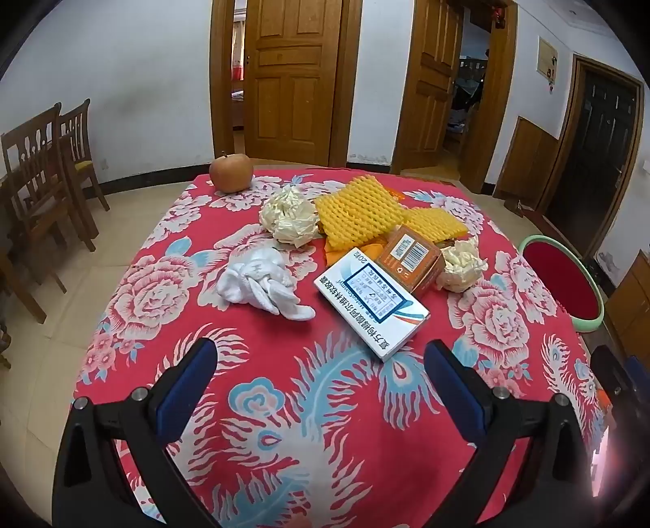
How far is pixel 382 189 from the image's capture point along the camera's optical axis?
0.852ft

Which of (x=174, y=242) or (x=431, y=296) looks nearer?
(x=431, y=296)

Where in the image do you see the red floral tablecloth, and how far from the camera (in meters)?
(284, 406), 0.148 meters

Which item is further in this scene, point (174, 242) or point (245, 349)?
point (174, 242)

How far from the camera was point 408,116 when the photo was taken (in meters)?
1.510

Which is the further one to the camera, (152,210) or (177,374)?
(152,210)

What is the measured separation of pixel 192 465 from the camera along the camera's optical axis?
0.106 meters

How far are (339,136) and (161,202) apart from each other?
4.446ft

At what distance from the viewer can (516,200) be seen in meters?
1.891

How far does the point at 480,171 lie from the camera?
1827 mm

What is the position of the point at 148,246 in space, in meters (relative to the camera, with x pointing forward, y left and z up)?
(0.261, 0.220, 0.029)

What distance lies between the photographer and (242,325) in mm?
196

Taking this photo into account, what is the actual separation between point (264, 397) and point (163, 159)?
80.81 inches

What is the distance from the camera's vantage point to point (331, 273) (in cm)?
21.3

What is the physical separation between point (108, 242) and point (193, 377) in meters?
1.648

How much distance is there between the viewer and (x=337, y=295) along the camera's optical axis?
20.0 centimetres

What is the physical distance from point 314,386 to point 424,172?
241.4 centimetres

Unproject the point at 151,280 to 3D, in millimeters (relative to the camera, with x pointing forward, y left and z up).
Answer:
(221, 181, -12)
